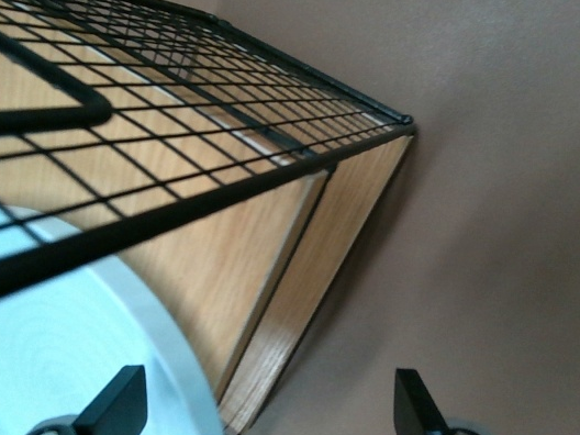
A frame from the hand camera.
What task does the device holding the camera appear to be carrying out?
The gripper appears to be approaching or moving around household items with its jaws open, although the exact task is unclear.
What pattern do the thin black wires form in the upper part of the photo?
Grid
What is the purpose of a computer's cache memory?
Cache memory stores frequently used data so that the processor can access it quickly.
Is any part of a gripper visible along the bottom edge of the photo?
Yes, two dark fingers are visible.
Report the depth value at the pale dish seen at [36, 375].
approximately 20.3 cm
